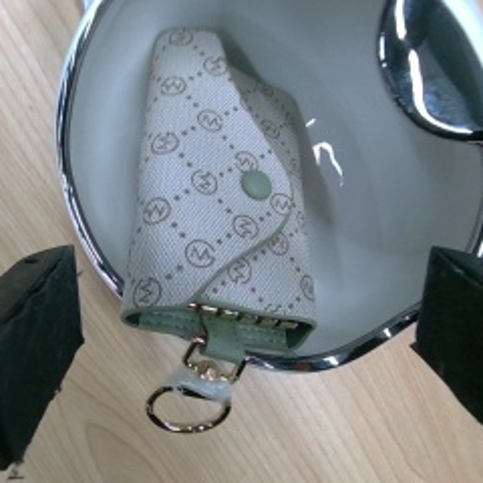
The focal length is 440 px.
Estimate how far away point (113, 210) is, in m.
0.141
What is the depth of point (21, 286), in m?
0.077
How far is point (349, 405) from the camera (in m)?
0.234
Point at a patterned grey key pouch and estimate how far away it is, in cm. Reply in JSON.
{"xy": [218, 280], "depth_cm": 12.2}
